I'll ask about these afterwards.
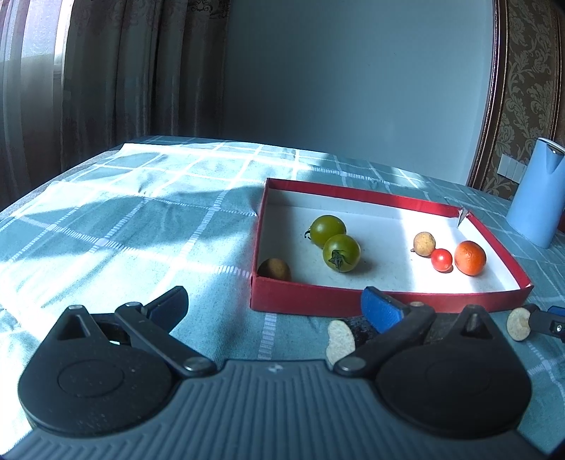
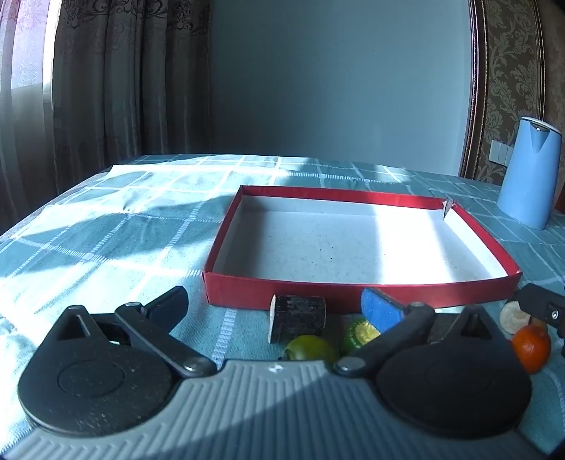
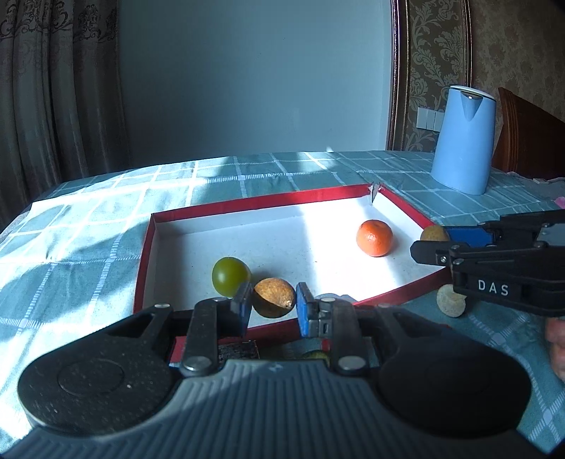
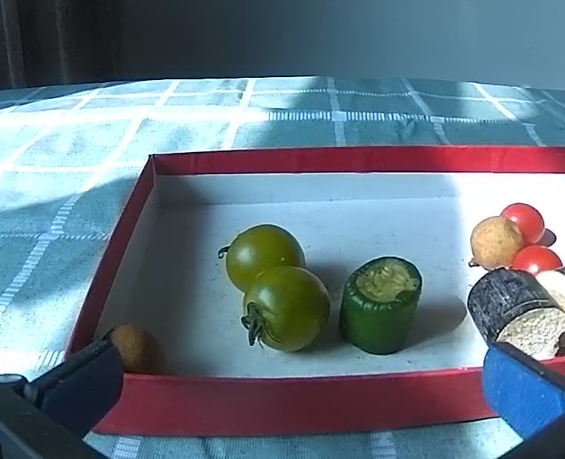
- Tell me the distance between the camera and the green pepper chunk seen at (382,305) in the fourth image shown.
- 209 millimeters or so.
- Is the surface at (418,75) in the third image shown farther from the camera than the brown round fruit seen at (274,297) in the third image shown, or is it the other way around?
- The surface at (418,75) in the third image shown is the farther one.
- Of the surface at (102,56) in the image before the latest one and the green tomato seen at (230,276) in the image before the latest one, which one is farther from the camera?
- The farther one is the surface at (102,56) in the image before the latest one.
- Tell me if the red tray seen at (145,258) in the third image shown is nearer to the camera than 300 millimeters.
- yes
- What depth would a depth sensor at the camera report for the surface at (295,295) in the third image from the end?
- 184 millimeters.
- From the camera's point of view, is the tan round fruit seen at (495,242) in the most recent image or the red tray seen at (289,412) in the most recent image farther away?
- I think the tan round fruit.
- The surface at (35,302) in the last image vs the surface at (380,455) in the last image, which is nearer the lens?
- The surface at (380,455) in the last image is in front.
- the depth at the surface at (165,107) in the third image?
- That's 1041 millimeters.
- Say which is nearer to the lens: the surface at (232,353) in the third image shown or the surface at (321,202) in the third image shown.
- The surface at (232,353) in the third image shown, I think.
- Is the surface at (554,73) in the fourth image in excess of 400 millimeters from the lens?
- yes
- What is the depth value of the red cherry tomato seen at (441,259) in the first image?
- The camera is 245 millimeters from the red cherry tomato seen at (441,259) in the first image.
